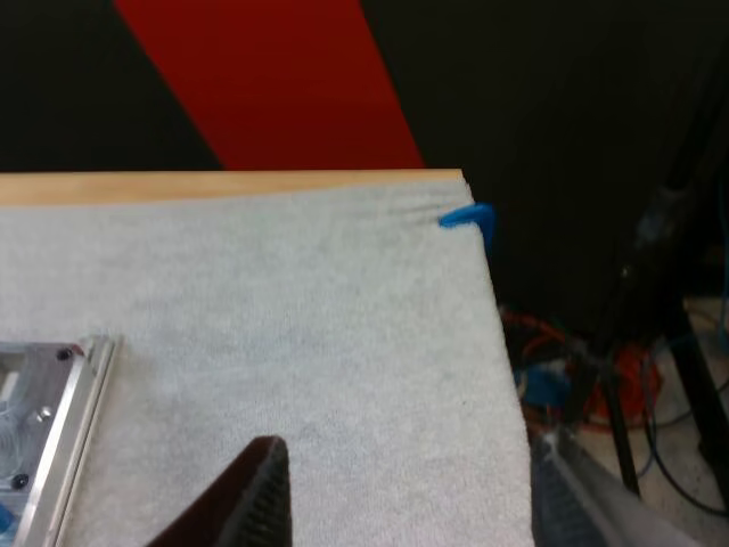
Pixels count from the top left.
Tell me which of the point at column 384, row 496 and the point at column 17, row 269 is more distant from the lens.
Answer: I'd go with the point at column 17, row 269.
Depth to the point at column 189, row 316, please.
Answer: That's 0.587 m.
which is nearer, the point at column 269, row 303 or the point at column 199, row 83
Answer: Pretty sure it's the point at column 269, row 303.
Work out how far the point at column 453, row 528 is from the camera's viewpoint.
Answer: 0.477 m from the camera.
How far away does the point at column 57, row 486 sit from the point where this was shot?
Answer: I'd estimate 0.450 m.
